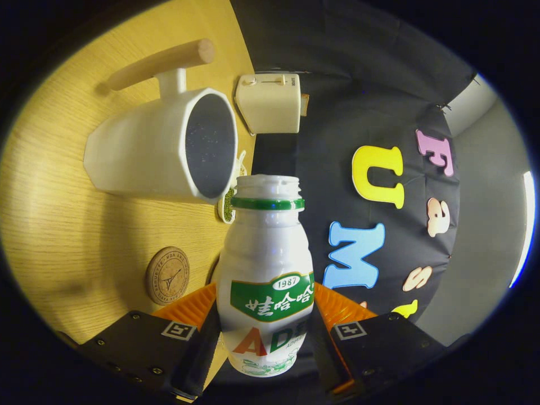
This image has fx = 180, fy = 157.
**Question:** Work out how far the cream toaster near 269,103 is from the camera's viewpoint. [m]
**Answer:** 0.429 meters

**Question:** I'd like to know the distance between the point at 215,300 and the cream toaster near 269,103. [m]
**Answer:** 0.502 meters

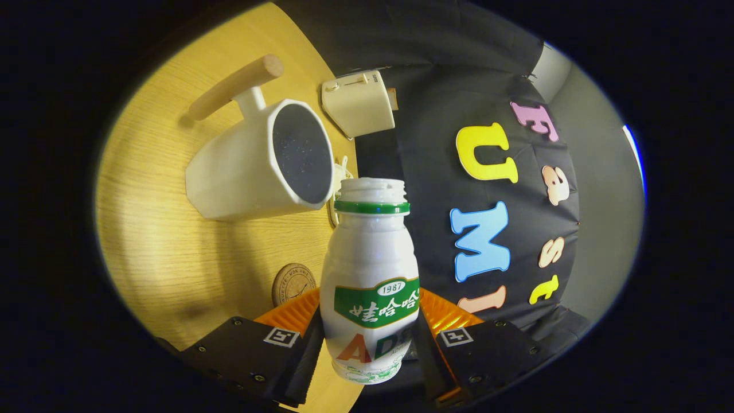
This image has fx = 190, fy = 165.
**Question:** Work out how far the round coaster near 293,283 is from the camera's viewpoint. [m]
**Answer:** 0.227 meters

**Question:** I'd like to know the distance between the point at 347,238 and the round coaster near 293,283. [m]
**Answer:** 0.194 meters

